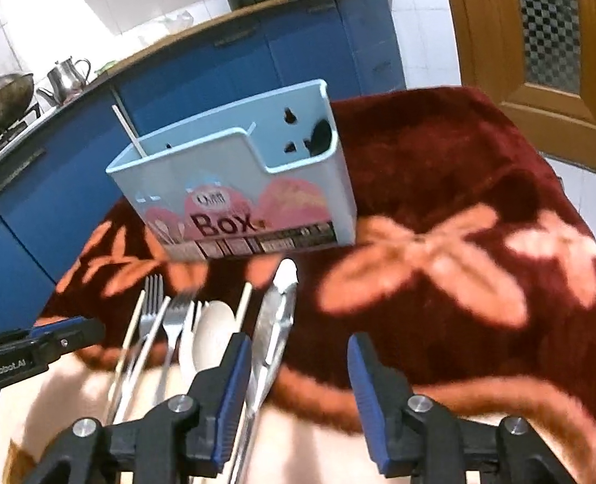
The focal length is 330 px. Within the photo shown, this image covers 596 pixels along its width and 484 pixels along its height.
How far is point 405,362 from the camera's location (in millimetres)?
169

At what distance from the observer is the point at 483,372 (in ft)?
0.484

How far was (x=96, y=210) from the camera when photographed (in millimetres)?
685

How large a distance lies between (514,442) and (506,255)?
0.172m

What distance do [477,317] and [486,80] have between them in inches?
55.97

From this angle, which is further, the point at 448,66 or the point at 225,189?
the point at 448,66

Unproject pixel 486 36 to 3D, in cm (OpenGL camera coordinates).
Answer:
(77.0, 85.8, -100.8)

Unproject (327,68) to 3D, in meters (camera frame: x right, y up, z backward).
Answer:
(0.104, 0.620, -1.069)

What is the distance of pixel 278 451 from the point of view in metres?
0.151

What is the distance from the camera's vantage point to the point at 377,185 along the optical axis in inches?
11.88

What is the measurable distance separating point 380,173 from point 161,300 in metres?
0.233

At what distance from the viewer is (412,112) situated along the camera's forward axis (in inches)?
15.59

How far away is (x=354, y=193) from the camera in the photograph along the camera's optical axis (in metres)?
0.307

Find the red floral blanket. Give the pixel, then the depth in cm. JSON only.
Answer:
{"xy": [484, 185], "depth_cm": 25.8}

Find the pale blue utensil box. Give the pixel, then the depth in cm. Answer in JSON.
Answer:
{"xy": [242, 185], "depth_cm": 23.0}

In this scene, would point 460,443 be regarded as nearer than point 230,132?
Yes

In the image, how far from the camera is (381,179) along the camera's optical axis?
305mm

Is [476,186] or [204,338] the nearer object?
[204,338]

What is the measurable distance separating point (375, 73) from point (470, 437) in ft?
4.781
